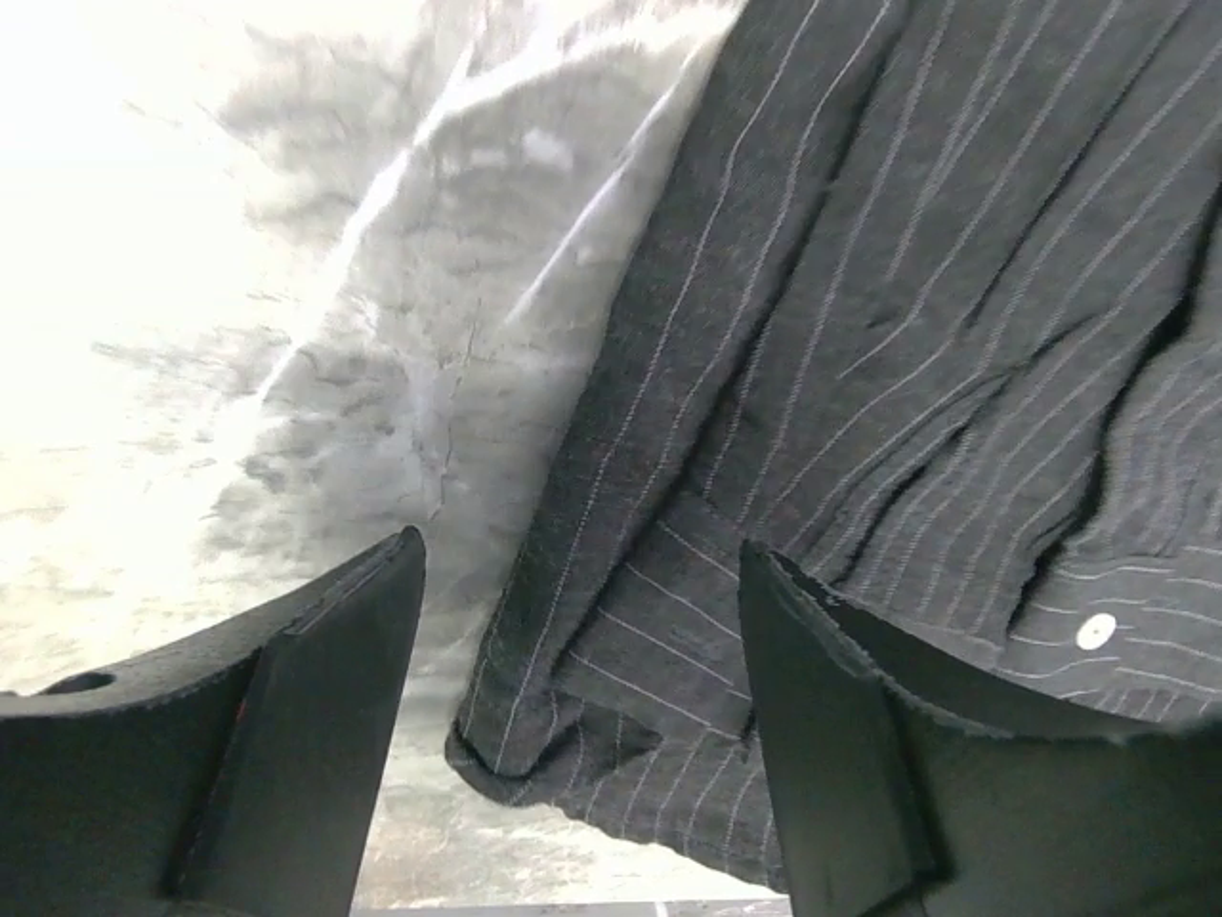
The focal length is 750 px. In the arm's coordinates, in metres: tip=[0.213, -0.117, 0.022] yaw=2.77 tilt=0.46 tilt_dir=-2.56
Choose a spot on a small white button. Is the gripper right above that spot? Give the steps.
Small white button: at (1096, 631)
Where the gripper would land: (578, 552)
Offset right in the picture ≈ 0.147 m
Offset up in the picture ≈ -0.052 m
Picture right, in the arm's axes = (cos(yaw), sin(yaw)) = (cos(2.77), sin(2.77)) = (-0.932, 0.363)
Picture up, in the arm's axes = (-sin(yaw), cos(yaw)) = (-0.363, -0.932)
Move = offset right · picture right + offset up · picture up = 0.147 · (-0.932, 0.363) + (-0.052) · (-0.363, -0.932) = (-0.118, 0.102) m
Goal = tip + move = (0.213, -0.117) + (-0.118, 0.102) = (0.095, -0.015) m
Length of the move = √((-0.118)² + 0.102²) = 0.156 m
Lined up (within 0.02 m)? 0.156 ≥ 0.02, so no
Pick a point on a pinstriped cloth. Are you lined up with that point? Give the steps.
Pinstriped cloth: at (913, 344)
Where the gripper would land: (578, 552)
Offset right in the picture ≈ 0.068 m
Offset up in the picture ≈ 0.038 m
Picture right, in the arm's axes = (cos(yaw), sin(yaw)) = (cos(2.77), sin(2.77)) = (-0.932, 0.363)
Picture up, in the arm's axes = (-sin(yaw), cos(yaw)) = (-0.363, -0.932)
Move = offset right · picture right + offset up · picture up = 0.068 · (-0.932, 0.363) + 0.038 · (-0.363, -0.932) = (-0.077, -0.011) m
Goal = tip + move = (0.213, -0.117) + (-0.077, -0.011) = (0.136, -0.128) m
Length of the move = √((-0.077)² + (-0.011)²) = 0.078 m
Lined up (within 0.02 m)? 0.078 ≥ 0.02, so no
